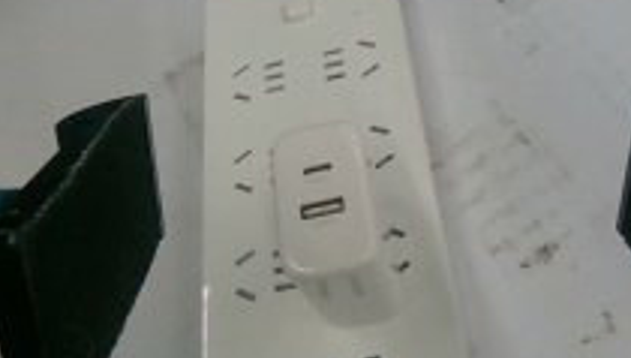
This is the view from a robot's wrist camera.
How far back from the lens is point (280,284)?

It's about 225 millimeters away.

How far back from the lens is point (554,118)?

It's about 262 millimeters away.

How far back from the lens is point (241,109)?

It's about 265 millimeters away.

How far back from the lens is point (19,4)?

It's about 378 millimeters away.

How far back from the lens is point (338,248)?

It's about 181 millimeters away.

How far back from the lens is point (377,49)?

It's about 263 millimeters away.

